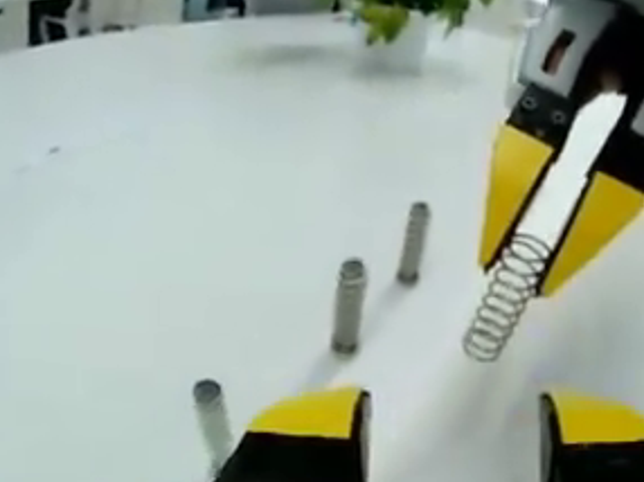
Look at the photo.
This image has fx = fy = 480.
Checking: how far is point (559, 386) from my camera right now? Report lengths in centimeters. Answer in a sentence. Point (559, 386) has a depth from the camera of 23.8 centimeters.
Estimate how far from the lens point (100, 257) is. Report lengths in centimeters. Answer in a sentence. From where the picture was taken, point (100, 257) is about 31.8 centimeters away.
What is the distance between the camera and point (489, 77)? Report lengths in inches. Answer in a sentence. Point (489, 77) has a depth from the camera of 37.0 inches.
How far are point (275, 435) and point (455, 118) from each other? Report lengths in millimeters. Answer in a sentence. The straight-line distance between point (275, 435) and point (455, 118) is 636 millimeters.
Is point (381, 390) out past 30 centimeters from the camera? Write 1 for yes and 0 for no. 0
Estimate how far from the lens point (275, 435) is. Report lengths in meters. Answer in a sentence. In camera coordinates, point (275, 435) has a depth of 0.096 meters.
